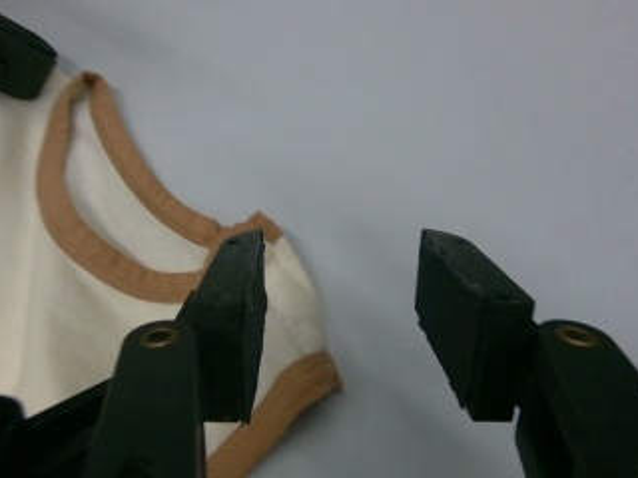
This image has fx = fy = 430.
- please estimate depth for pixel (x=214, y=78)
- 20.8 centimeters.
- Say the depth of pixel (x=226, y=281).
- The camera is 7.9 centimeters from pixel (x=226, y=281).
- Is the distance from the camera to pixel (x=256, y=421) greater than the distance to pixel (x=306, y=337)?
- no
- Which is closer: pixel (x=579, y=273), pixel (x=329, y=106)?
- Pixel (x=579, y=273) is in front.
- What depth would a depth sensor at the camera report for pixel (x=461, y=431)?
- Approximately 13.3 centimeters.
